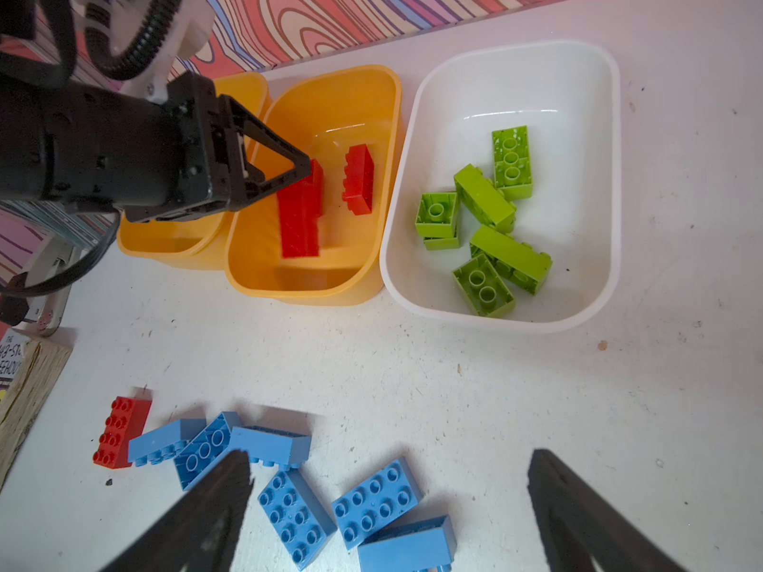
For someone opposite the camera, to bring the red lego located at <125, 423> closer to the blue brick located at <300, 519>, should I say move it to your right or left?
Left.

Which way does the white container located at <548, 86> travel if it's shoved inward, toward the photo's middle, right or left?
Left.

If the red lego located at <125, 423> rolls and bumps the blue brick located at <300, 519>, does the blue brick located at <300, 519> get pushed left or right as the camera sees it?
Right.

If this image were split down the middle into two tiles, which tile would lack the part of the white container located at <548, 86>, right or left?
Left.

